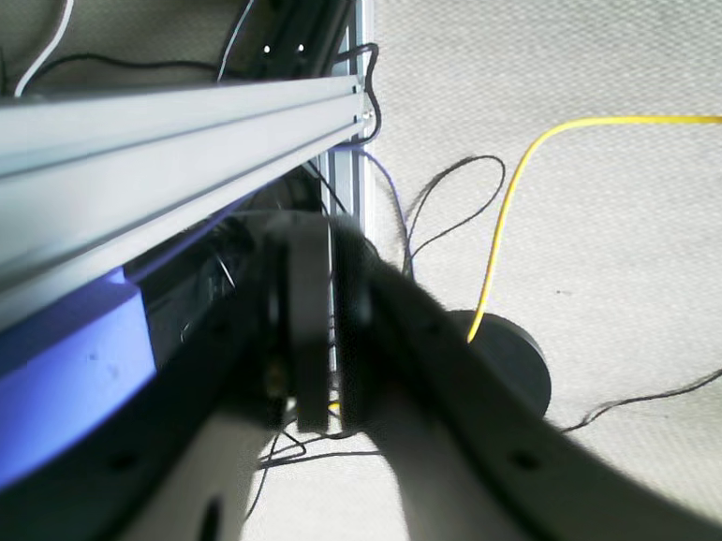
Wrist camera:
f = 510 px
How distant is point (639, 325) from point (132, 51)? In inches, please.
32 in
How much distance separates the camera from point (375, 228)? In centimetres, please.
75 cm
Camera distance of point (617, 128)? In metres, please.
0.65 m
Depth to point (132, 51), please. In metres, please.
0.71 m
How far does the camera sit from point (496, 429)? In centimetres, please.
6 cm
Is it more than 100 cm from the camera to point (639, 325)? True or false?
false
